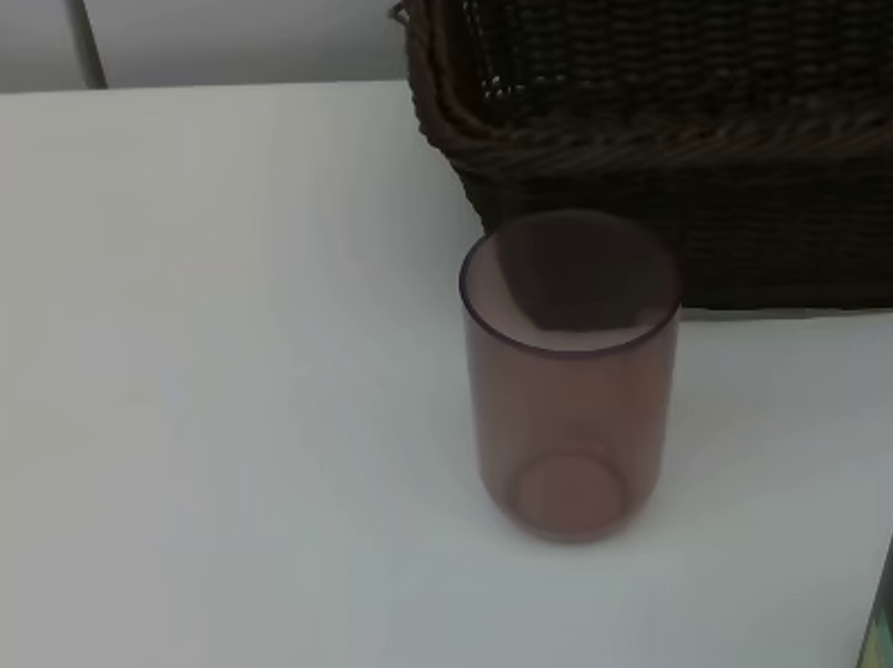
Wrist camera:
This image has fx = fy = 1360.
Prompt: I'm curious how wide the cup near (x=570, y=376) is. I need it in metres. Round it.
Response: 0.06 metres

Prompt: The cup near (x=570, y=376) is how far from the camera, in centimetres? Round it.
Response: 40 centimetres

